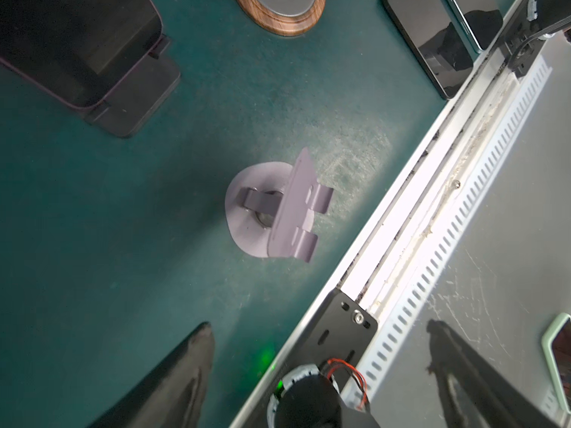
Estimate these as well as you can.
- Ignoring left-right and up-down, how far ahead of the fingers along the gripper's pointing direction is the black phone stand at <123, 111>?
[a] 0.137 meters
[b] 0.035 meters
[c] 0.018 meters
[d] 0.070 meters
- a
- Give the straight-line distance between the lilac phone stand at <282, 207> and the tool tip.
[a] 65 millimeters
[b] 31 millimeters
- a
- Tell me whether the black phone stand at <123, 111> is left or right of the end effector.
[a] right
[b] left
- b
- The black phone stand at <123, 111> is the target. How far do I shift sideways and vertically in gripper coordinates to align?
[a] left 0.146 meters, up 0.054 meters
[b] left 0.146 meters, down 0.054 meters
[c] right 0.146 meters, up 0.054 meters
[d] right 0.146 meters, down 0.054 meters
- a
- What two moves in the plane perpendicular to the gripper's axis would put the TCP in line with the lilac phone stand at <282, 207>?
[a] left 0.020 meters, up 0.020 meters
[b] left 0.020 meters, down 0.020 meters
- a
